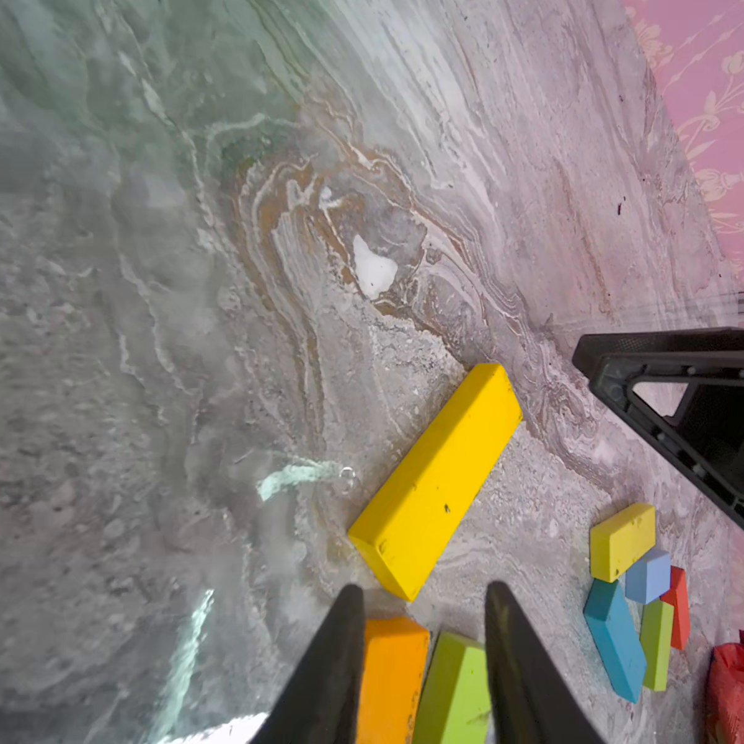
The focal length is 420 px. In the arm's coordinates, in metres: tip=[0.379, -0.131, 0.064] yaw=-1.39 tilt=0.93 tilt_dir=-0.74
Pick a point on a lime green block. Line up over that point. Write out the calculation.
Lime green block: at (659, 613)
Going straight down, the gripper lands at: (306, 543)
Gap right in the image ≈ 0.306 m
Gap up in the image ≈ -0.129 m
Image right, in the arm's axes = (cos(yaw), sin(yaw)) = (cos(-1.39), sin(-1.39)) = (0.180, -0.984)
Image up, in the arm's axes = (-sin(yaw), cos(yaw)) = (0.984, 0.180)
Move = gap right · image right + gap up · image up = 0.306 · (0.180, -0.984) + (-0.129) · (0.984, 0.180) = (-0.072, -0.324) m
New position = tip + move = (0.379, -0.131) + (-0.072, -0.324) = (0.307, -0.455) m
Distance to move = √((-0.072)² + (-0.324)²) = 0.332 m
Lined up to begin with (within 0.02 m)? 0.332 ≥ 0.02, so no
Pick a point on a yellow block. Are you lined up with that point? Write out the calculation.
Yellow block: at (403, 531)
Going straight down, the gripper lands at: (306, 543)
Gap right in the image ≈ 0.026 m
Gap up in the image ≈ 0.000 m
Image right, in the arm's axes = (cos(yaw), sin(yaw)) = (cos(-1.39), sin(-1.39)) = (0.180, -0.984)
Image up, in the arm's axes = (-sin(yaw), cos(yaw)) = (0.984, 0.180)
Move = gap right · image right + gap up · image up = 0.026 · (0.180, -0.984) + 0.000 · (0.984, 0.180) = (0.005, -0.026) m
New position = tip + move = (0.379, -0.131) + (0.005, -0.026) = (0.384, -0.157) m
Distance to move = √(0.005² + (-0.026)²) = 0.026 m
Lined up (within 0.02 m)? 0.026 ≥ 0.02, so no
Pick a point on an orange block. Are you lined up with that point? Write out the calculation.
Orange block: at (395, 639)
Going straight down, the gripper lands at: (306, 543)
Gap right in the image ≈ 0.023 m
Gap up in the image ≈ -0.033 m
Image right, in the arm's axes = (cos(yaw), sin(yaw)) = (cos(-1.39), sin(-1.39)) = (0.180, -0.984)
Image up, in the arm's axes = (-sin(yaw), cos(yaw)) = (0.984, 0.180)
Move = gap right · image right + gap up · image up = 0.023 · (0.180, -0.984) + (-0.033) · (0.984, 0.180) = (-0.028, -0.029) m
New position = tip + move = (0.379, -0.131) + (-0.028, -0.029) = (0.351, -0.160) m
Distance to move = √((-0.028)² + (-0.029)²) = 0.040 m
Lined up (within 0.02 m)? 0.040 ≥ 0.02, so no
